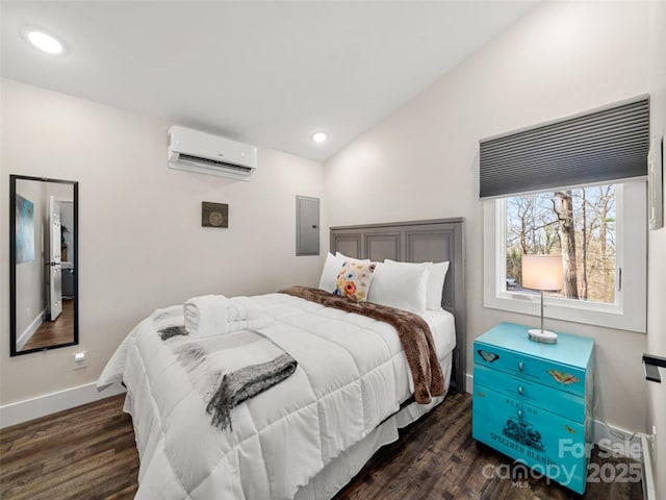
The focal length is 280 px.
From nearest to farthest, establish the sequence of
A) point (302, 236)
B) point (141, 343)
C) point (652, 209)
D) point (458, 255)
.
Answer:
point (652, 209), point (141, 343), point (458, 255), point (302, 236)

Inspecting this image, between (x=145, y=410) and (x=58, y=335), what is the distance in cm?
154

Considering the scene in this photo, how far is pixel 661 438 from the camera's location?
3.62ft

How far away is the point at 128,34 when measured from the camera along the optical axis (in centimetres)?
179

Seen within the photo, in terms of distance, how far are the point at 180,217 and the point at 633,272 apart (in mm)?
3445

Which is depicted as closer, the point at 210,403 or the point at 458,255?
the point at 210,403

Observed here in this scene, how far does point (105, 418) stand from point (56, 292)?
103cm

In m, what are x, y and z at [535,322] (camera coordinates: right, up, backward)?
(1.51, -0.54, -2.08)

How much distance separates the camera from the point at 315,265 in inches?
152

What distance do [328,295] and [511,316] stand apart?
1.54 metres

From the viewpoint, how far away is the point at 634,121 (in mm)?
1669

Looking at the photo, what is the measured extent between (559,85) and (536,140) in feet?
1.22

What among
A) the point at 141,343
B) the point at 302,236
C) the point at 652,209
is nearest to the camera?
the point at 652,209

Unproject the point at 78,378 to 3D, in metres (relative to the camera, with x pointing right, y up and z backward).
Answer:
(-2.04, -1.03, -2.24)

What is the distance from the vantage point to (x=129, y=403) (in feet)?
6.43

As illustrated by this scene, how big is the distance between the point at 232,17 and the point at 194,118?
1092 mm

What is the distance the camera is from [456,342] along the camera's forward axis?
2.42 meters

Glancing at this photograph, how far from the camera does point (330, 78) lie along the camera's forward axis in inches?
95.6

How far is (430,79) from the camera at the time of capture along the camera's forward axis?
8.62 feet

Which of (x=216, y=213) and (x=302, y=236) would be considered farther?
(x=302, y=236)

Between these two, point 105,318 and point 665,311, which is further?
point 105,318

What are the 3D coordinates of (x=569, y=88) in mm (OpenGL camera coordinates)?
(1624, 1110, -1918)

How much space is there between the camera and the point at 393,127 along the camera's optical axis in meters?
3.03
